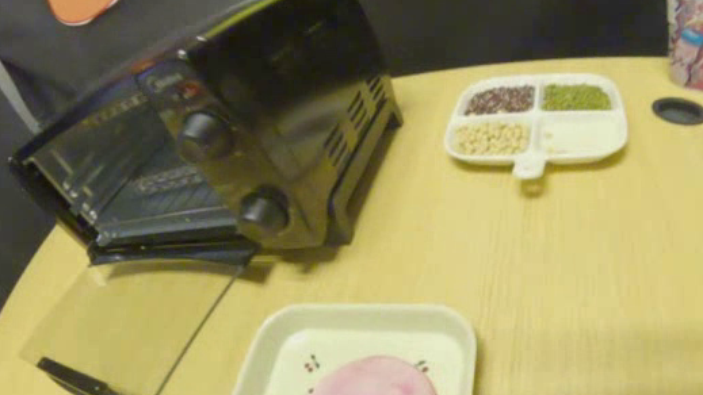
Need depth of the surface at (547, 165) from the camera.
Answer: ~31.8 centimeters.
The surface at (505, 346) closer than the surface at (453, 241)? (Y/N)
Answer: Y.
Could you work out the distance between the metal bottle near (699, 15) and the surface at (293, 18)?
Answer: ~37.5 centimeters.
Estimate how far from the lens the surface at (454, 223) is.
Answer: ~30.3 centimeters.
